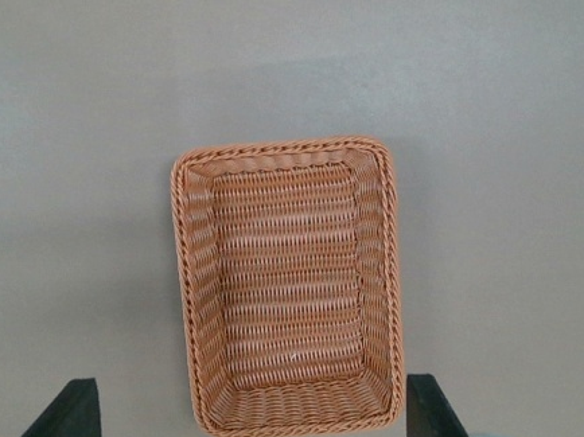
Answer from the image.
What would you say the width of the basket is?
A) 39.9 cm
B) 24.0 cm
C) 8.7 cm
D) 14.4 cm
B
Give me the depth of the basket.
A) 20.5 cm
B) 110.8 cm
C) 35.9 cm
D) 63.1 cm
D
